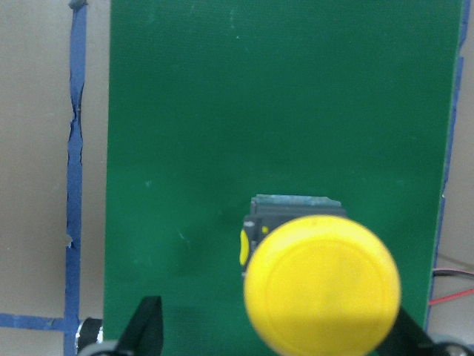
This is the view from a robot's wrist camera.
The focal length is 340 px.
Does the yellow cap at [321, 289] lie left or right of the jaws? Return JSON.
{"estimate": "right"}
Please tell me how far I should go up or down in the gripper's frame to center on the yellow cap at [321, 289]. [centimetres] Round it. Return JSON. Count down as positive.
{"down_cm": -3}
